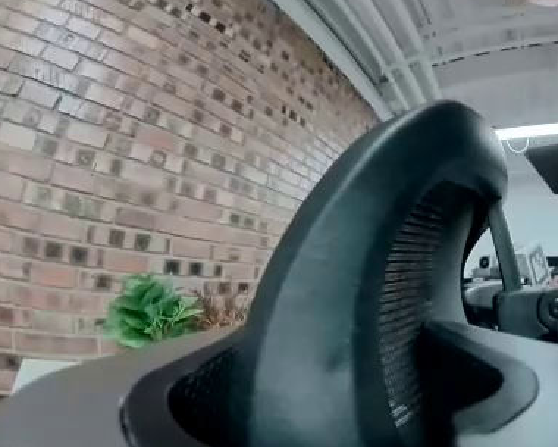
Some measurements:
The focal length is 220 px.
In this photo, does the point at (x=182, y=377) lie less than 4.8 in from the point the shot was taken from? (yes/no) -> yes
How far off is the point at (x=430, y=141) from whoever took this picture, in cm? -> 6.7 cm
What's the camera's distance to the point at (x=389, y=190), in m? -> 0.064 m
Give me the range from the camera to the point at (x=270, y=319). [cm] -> 6.0 cm
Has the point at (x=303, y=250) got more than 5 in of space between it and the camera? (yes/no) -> no
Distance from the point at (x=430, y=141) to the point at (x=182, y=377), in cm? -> 11.7 cm
